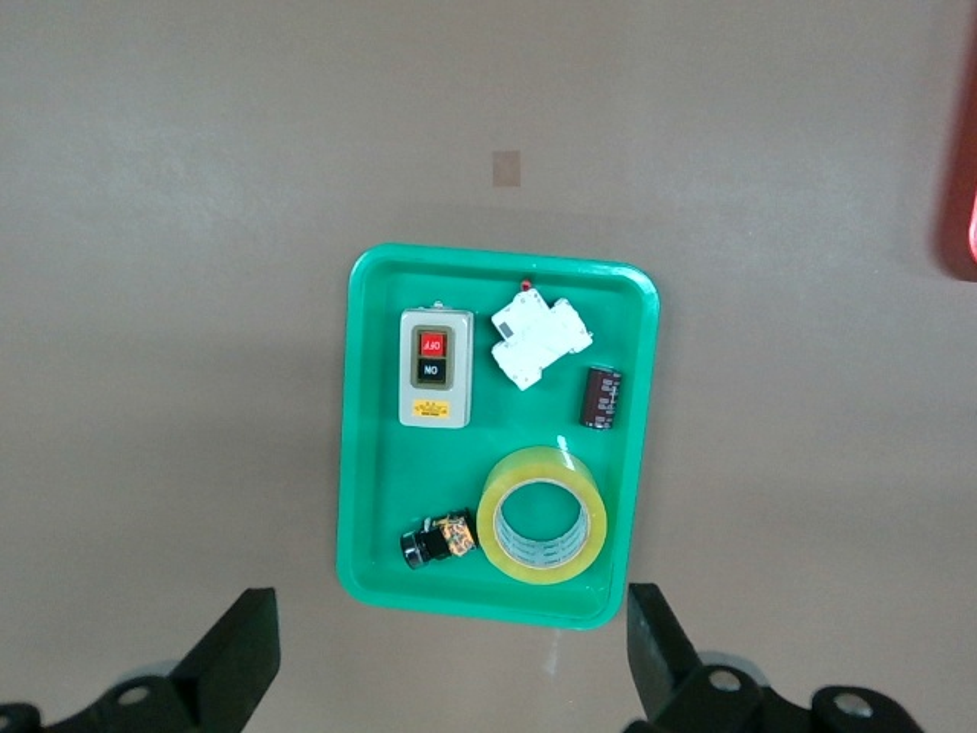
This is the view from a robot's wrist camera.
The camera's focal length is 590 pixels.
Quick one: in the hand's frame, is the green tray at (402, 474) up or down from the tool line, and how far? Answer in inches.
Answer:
The up/down move of the end effector in its own frame that lines it up with the green tray at (402, 474) is 2.6 inches down.
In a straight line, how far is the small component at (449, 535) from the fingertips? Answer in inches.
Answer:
approx 14.9 inches
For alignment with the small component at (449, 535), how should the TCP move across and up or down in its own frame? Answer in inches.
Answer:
Go 1.2 inches to the left and 4.5 inches down.
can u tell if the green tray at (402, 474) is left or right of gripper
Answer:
Left, no doubt.
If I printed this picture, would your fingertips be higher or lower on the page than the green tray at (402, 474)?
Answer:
The fingertips are lower in the picture.
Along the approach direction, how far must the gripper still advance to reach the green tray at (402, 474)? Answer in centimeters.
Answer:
The green tray at (402, 474) is 38.6 centimeters ahead.
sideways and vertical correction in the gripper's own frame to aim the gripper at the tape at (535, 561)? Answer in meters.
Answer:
The sideways and vertical offset from the gripper's axis to the tape at (535, 561) is 0.046 meters to the right and 0.133 meters down.
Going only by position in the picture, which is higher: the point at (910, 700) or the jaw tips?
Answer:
In the picture, the jaw tips appear higher than the point at (910, 700).
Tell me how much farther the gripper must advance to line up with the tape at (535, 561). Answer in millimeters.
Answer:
Around 342 millimeters to go.
